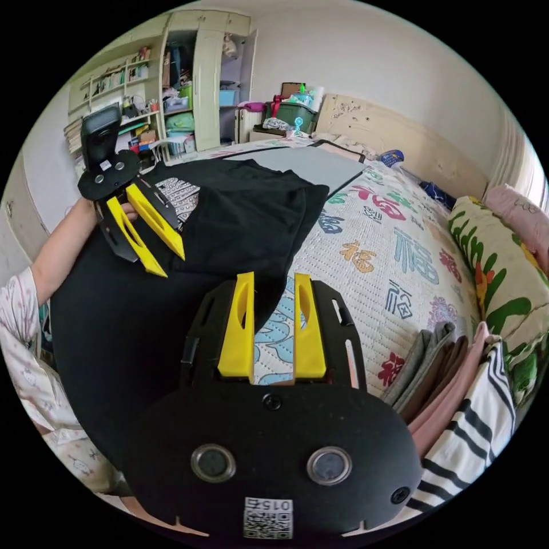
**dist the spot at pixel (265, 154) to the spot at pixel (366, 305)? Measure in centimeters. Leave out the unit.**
107.3

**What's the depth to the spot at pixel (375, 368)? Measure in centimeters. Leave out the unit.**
22.4

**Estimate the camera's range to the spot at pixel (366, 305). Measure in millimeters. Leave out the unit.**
295

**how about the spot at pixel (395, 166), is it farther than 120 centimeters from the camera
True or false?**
true

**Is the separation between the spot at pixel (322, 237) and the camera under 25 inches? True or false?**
true

